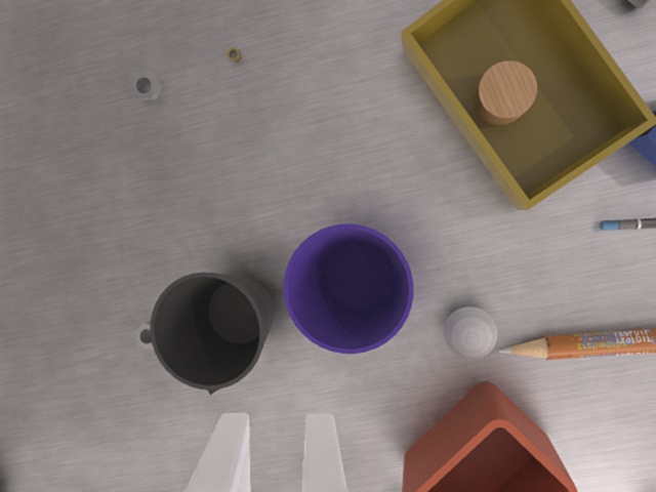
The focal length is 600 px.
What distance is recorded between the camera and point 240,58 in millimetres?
461

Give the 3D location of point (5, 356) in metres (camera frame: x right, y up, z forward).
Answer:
(-0.276, -0.094, 0.510)

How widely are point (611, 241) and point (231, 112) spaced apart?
11.82 inches

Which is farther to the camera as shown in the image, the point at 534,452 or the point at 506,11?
the point at 506,11

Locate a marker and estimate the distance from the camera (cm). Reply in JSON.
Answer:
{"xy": [588, 344], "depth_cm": 42.1}

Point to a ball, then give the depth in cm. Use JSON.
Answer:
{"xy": [469, 333], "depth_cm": 41.2}

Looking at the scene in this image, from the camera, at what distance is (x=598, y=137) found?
42.4 cm

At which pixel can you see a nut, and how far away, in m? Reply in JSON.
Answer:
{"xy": [142, 337], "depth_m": 0.484}

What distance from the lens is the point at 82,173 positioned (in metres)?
0.488

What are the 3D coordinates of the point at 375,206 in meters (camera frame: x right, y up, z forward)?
(0.036, 0.030, 0.454)

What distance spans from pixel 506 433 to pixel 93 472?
0.342m

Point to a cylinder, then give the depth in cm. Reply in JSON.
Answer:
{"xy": [505, 92], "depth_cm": 39.6}

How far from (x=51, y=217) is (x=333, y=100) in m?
0.253

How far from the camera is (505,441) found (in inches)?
17.64

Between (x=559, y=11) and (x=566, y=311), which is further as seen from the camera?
(x=566, y=311)

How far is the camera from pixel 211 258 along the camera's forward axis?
47.6 centimetres

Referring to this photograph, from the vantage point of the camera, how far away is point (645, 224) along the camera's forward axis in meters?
0.419

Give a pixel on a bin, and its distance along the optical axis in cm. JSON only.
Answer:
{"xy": [489, 457], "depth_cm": 45.1}

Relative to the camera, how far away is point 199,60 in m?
0.467

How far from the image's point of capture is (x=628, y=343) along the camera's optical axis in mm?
417

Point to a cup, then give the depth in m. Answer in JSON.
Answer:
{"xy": [349, 288], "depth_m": 0.457}

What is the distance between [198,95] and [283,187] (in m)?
0.099

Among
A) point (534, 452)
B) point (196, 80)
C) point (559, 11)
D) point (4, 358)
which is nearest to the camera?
point (534, 452)
